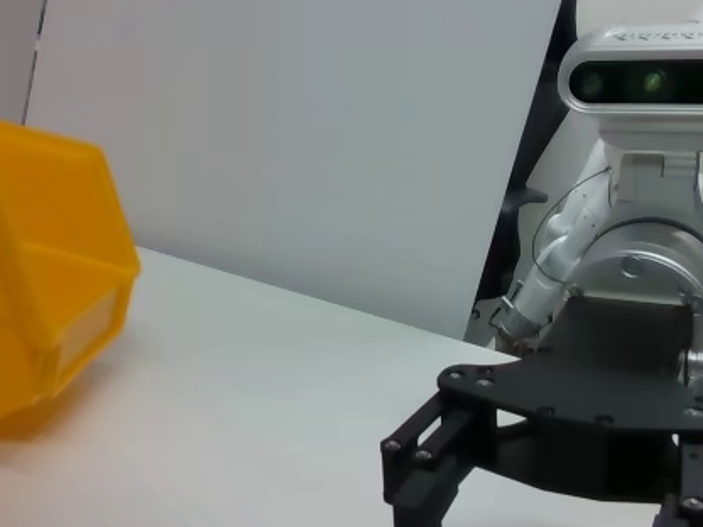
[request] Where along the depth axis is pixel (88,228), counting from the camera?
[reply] 54.4 centimetres
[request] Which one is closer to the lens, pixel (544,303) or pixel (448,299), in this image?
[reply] pixel (448,299)
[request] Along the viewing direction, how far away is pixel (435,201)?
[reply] 83.7 centimetres
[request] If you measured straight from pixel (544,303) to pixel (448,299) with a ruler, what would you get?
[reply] 122.4 centimetres
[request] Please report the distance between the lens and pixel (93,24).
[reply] 82.8 centimetres
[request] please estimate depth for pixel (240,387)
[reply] 59.4 centimetres
